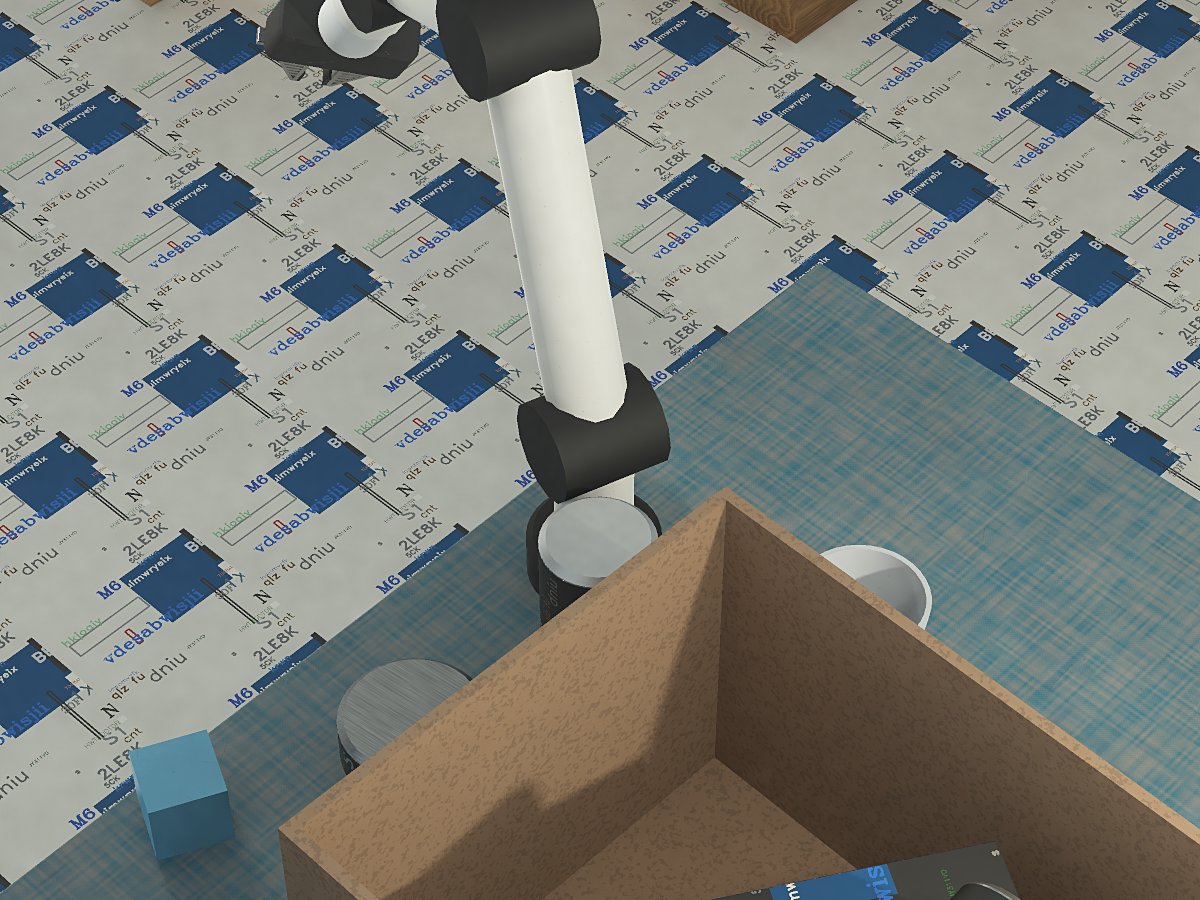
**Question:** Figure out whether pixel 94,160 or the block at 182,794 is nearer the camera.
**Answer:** The block at 182,794.

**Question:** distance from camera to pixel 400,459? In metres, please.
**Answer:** 2.65 m.

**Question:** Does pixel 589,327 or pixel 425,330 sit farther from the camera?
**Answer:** Pixel 425,330.

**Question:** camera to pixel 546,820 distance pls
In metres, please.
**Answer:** 1.53 m.

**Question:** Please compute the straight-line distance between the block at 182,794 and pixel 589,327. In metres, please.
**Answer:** 0.33 m.

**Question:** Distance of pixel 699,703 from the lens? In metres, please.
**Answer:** 1.59 m.

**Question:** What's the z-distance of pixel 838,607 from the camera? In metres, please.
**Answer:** 1.46 m.

